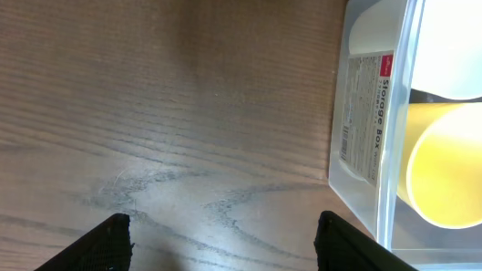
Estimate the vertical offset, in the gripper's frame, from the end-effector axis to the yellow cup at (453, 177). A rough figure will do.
down by 5 centimetres
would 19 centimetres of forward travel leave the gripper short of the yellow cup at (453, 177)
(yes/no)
no
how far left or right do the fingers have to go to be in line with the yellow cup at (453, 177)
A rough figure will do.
right by 16 centimetres
